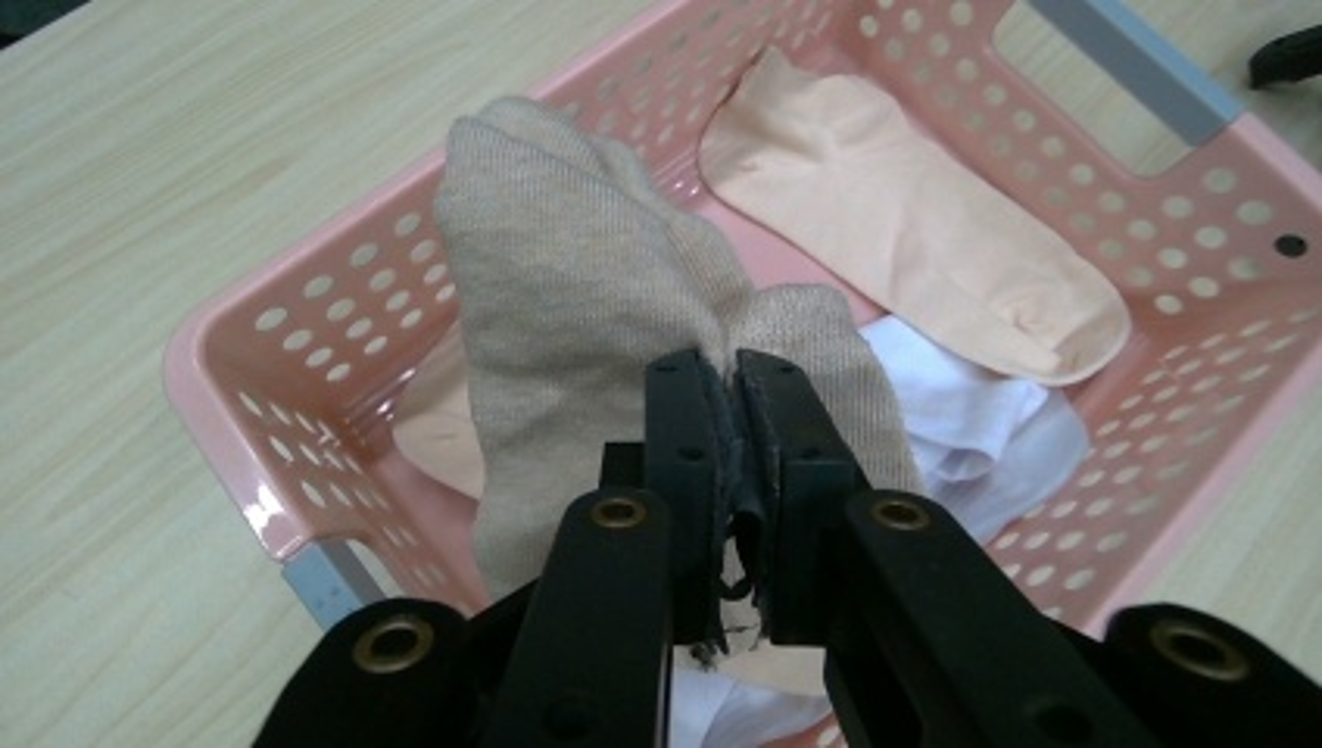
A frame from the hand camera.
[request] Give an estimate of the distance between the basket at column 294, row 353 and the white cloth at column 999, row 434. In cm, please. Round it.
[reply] 22 centimetres.
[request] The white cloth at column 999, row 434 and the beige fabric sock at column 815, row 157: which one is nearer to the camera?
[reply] The white cloth.
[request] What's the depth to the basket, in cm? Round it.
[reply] 20 centimetres.
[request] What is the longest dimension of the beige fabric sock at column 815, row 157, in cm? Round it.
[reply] 18 centimetres.
